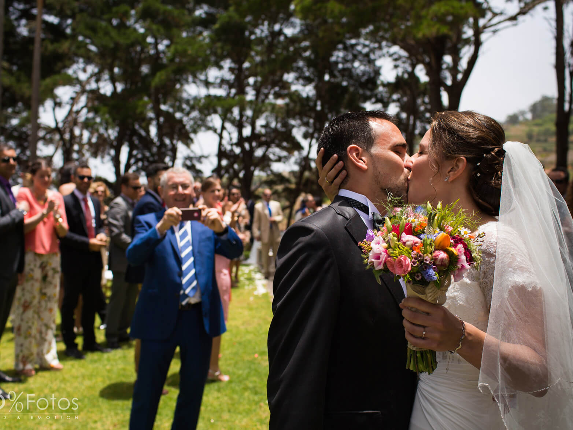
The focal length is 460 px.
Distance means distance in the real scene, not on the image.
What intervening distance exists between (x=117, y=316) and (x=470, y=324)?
6.31 m

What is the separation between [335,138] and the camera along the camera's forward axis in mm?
2435

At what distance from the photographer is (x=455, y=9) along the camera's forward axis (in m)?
10.1

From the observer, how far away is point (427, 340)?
177 centimetres

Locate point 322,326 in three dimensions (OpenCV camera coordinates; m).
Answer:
(0.15, 0.47, 1.92)

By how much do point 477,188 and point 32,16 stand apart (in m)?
33.6

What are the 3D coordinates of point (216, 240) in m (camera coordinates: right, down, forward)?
(-0.65, 0.24, 4.23)

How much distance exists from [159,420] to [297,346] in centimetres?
342

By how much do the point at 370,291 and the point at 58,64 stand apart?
30.2m

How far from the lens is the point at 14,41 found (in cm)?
2728

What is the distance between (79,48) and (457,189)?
27.0 meters

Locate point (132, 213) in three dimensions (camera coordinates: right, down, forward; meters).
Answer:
(-1.84, -0.01, 5.42)

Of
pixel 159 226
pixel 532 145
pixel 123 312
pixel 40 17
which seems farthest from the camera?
pixel 532 145

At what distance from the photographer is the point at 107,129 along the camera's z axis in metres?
24.6

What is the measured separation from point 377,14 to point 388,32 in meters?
0.58

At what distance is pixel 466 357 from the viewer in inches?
73.3

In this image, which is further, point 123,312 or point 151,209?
point 123,312

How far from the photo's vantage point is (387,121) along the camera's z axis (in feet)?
8.00

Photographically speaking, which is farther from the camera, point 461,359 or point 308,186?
point 308,186

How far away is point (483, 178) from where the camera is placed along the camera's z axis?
2.18 m

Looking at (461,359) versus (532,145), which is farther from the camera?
(532,145)

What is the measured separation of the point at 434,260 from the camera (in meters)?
1.70

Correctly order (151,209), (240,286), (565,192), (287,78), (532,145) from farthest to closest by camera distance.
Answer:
(532,145), (287,78), (240,286), (565,192), (151,209)
